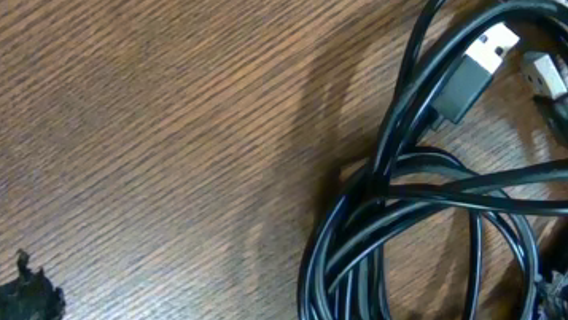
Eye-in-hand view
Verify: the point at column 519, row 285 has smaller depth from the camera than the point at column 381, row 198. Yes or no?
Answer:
No
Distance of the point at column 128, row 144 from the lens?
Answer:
Roughly 144 millimetres
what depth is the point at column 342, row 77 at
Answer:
Roughly 143 millimetres
